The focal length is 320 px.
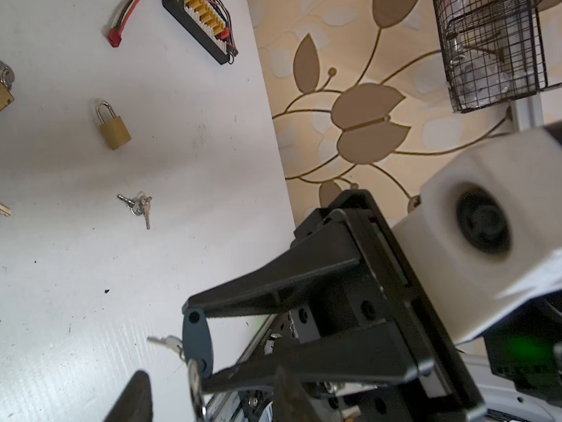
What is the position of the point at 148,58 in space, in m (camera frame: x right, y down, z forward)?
(-0.156, -0.167, 0.342)

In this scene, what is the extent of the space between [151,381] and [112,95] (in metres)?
0.268

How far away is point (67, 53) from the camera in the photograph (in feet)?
0.803

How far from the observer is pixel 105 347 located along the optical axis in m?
0.245

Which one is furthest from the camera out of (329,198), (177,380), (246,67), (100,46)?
(329,198)

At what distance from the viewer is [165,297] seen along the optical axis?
32.0cm

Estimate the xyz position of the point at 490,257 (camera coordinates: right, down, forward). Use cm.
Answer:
(5.8, 1.3, 10.6)

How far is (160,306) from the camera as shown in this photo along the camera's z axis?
31.1 centimetres

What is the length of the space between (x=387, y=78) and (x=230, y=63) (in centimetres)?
32.6

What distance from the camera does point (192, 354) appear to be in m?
0.117

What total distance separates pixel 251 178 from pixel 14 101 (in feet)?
1.243

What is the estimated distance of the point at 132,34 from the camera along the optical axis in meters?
0.323

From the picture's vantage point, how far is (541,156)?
0.297ft

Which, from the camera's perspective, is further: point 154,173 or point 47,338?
point 154,173

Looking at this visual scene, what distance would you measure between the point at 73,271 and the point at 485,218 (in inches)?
10.22

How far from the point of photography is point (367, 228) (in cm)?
16.3

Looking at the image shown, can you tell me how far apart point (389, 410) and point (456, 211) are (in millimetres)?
96

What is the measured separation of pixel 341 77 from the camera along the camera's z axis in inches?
27.33

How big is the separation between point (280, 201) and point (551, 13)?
0.488 metres

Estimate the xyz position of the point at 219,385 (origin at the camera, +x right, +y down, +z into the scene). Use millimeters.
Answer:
(-24, 60, 115)

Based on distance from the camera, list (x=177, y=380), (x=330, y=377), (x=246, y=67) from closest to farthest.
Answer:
(x=330, y=377), (x=177, y=380), (x=246, y=67)

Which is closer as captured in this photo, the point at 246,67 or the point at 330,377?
the point at 330,377

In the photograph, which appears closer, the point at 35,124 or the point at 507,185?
the point at 507,185
